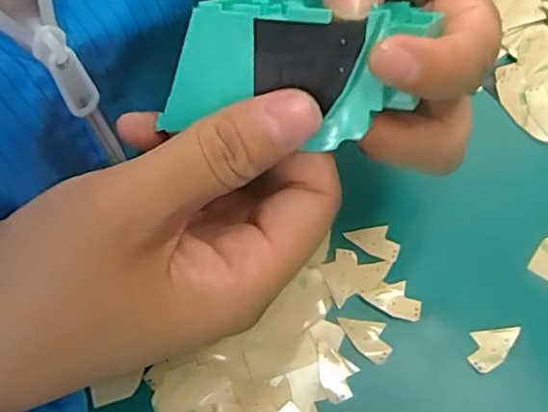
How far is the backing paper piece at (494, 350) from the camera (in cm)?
25.5
